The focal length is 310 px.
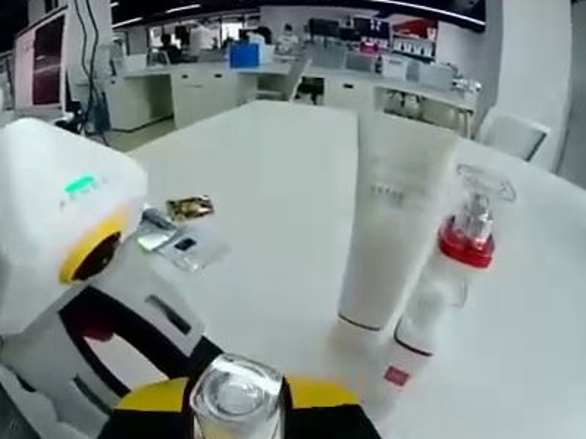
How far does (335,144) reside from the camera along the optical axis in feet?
2.354

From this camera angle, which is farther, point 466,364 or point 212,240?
point 212,240

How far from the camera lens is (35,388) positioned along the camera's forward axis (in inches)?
2.90

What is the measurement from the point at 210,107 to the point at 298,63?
1009mm

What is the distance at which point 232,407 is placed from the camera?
88mm

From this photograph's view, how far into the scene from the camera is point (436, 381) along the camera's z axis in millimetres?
221

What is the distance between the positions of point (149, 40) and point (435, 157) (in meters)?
5.914

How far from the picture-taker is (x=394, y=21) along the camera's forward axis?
164.67 inches

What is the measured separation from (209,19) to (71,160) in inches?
228.97

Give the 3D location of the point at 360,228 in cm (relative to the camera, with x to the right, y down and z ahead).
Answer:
(4.5, 0.5, 20.2)

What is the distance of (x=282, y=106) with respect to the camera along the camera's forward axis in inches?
43.01

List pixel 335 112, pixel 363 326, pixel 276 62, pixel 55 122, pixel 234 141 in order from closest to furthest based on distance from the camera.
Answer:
pixel 363 326 < pixel 55 122 < pixel 234 141 < pixel 335 112 < pixel 276 62

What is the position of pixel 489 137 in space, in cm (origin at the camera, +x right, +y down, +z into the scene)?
(75.2, -31.4, 96.5)

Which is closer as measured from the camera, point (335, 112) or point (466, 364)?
point (466, 364)

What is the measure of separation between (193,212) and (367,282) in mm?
293

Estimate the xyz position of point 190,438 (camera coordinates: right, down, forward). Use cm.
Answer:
(-2.7, 6.3, 6.9)

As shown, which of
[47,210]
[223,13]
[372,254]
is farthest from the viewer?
[223,13]

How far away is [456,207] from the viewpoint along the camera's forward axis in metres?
0.171

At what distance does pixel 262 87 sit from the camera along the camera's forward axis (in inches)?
107.07

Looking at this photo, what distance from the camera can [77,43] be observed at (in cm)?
278.7

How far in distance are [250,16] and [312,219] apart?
5468mm

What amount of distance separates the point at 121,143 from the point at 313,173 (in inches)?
122.54

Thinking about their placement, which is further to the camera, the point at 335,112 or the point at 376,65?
the point at 376,65
